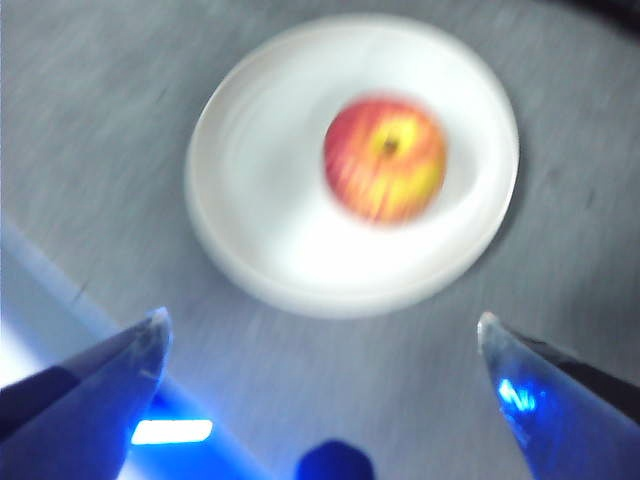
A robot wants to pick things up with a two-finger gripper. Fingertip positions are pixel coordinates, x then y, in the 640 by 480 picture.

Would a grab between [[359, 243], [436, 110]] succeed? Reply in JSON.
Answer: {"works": true}

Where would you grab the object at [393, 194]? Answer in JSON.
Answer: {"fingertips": [[308, 179], [464, 160]]}

